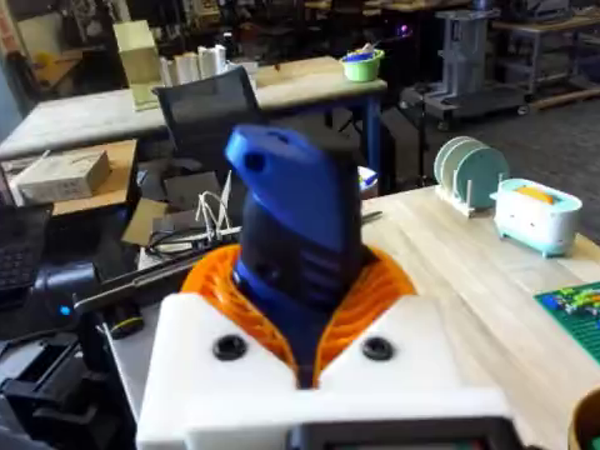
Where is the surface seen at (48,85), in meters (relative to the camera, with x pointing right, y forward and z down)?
(-2.042, 3.679, -1.133)

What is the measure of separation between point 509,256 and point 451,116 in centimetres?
312.0

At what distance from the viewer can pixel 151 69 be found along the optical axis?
231.7cm

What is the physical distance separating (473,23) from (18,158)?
3.285 m

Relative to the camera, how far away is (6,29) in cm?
284.1

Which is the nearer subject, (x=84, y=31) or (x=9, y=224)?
(x=9, y=224)

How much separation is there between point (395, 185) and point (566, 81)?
2.595 metres

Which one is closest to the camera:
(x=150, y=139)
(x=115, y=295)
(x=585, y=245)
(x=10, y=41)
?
(x=115, y=295)

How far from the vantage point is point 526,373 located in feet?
1.867

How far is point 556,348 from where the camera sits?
0.599 metres

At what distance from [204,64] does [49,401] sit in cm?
227.5

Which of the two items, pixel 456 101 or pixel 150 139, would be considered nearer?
pixel 150 139

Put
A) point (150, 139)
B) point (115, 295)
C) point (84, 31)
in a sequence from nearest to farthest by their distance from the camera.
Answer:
point (115, 295) → point (150, 139) → point (84, 31)

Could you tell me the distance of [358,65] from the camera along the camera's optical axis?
2254 millimetres

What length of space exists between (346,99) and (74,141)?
1270 mm

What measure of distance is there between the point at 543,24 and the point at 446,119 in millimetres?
1160

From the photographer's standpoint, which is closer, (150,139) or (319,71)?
(150,139)

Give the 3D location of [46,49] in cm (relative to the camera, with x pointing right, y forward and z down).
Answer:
(-225.9, 404.4, -157.1)

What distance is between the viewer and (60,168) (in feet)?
4.743

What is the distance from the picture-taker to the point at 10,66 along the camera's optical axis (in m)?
2.820

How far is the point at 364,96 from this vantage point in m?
2.255

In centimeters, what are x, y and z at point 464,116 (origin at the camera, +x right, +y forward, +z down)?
(134.6, 374.1, -88.8)

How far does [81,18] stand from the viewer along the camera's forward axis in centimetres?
420.5
